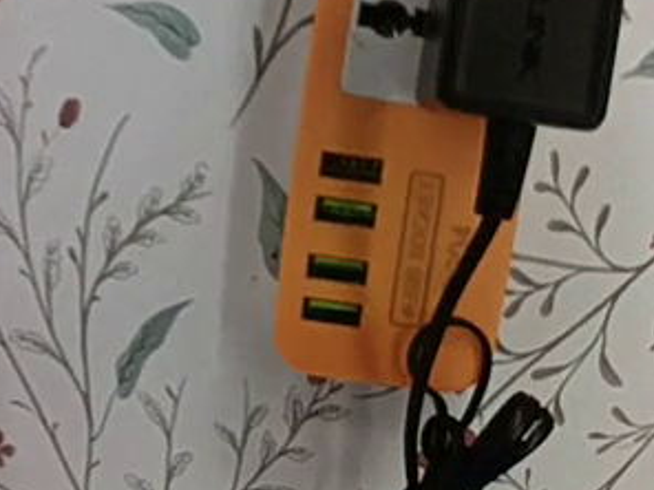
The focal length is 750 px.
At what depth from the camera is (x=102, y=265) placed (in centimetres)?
19.5

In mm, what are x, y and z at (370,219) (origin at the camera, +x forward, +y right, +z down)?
(156, 9, -5)

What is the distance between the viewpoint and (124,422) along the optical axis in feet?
0.666

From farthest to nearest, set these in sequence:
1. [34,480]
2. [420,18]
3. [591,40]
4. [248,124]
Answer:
[34,480] → [248,124] → [420,18] → [591,40]

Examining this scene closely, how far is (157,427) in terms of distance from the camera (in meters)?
0.202

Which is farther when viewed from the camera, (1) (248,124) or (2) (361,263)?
(1) (248,124)

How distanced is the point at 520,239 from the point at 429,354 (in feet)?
0.160

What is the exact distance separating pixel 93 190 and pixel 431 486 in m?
0.112

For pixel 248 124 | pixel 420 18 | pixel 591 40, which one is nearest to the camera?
pixel 591 40

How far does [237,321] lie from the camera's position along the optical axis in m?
0.195

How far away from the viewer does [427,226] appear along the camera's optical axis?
155 millimetres

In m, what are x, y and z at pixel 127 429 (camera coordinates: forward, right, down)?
(0.203, -0.057, 0.051)

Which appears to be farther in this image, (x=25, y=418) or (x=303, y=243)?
(x=25, y=418)

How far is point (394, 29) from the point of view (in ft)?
0.489

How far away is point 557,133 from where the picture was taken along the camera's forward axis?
0.180 meters

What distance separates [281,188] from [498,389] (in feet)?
0.253

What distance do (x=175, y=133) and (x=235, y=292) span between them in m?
0.043

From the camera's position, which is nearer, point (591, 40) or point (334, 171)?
point (591, 40)

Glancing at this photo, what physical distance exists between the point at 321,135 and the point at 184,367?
80mm

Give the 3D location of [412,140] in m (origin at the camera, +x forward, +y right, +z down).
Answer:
(0.152, 0.017, -0.021)

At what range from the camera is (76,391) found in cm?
20.2

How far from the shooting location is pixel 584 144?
0.592 feet
